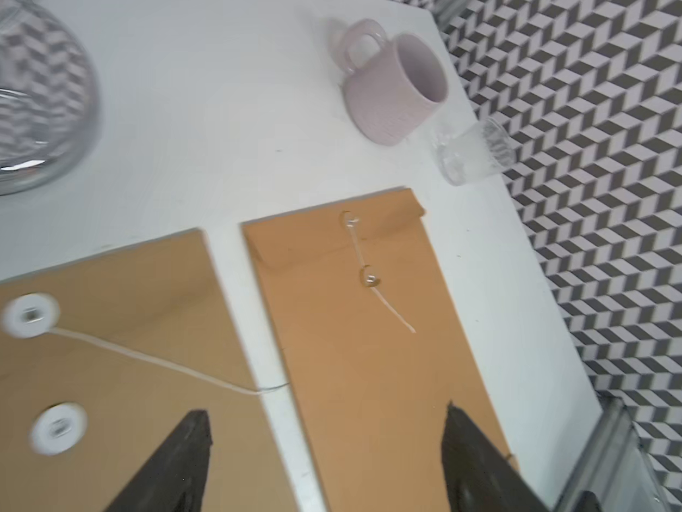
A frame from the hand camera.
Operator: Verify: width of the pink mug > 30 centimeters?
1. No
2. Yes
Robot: 1
